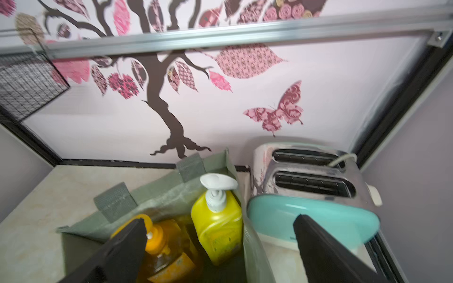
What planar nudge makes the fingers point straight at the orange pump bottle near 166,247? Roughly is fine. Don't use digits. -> ninety-two millimetres to the left, one hundred eighty-eight millimetres down
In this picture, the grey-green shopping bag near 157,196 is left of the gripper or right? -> left
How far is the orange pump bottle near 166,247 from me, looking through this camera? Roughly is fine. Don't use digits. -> two hundred sixty-eight millimetres
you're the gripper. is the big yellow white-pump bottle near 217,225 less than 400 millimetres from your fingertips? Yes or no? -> yes
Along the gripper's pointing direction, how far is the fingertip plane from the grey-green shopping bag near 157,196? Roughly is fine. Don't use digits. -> one hundred twenty-three millimetres
